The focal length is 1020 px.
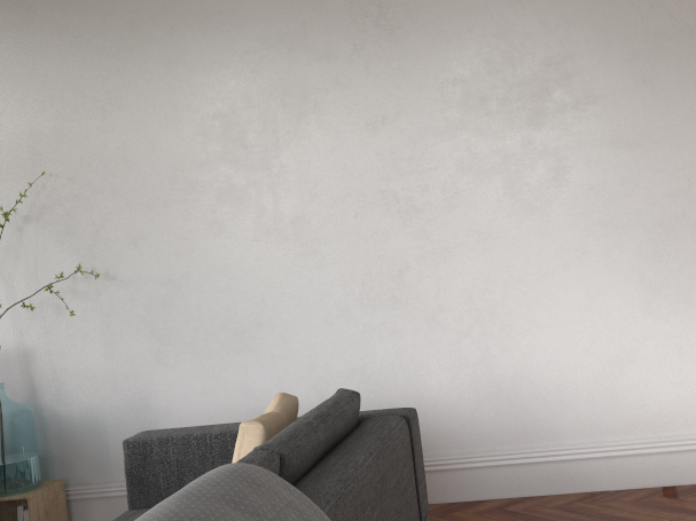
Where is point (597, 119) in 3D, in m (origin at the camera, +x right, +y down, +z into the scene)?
(1.23, -0.69, 4.93)

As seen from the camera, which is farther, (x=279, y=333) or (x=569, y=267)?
(x=279, y=333)

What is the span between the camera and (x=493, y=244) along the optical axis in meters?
5.06

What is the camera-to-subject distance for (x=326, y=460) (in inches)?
132

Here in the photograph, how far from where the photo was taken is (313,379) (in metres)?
5.29

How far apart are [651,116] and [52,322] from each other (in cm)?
333

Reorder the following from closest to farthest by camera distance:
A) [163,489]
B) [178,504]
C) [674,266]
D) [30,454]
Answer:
[178,504] < [163,489] < [674,266] < [30,454]

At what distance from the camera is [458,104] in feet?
16.7

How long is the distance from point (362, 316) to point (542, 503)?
4.21 feet

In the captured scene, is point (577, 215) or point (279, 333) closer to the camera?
point (577, 215)

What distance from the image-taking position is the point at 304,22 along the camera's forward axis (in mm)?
5236

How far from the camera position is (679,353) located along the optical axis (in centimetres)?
488

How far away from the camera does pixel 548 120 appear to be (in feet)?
16.3

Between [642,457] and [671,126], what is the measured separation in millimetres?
1628

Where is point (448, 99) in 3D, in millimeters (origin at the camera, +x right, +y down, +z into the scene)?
(509, -815, 5086)

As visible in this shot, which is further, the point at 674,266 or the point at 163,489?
the point at 674,266

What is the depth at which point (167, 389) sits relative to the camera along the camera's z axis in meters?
5.47

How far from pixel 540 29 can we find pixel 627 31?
1.39 feet

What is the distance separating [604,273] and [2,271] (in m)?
3.22

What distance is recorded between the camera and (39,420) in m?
5.65

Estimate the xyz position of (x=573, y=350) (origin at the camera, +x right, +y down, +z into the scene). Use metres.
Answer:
(1.12, 0.45, 4.99)

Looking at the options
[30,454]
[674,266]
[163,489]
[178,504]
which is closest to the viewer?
[178,504]

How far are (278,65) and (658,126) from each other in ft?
6.41
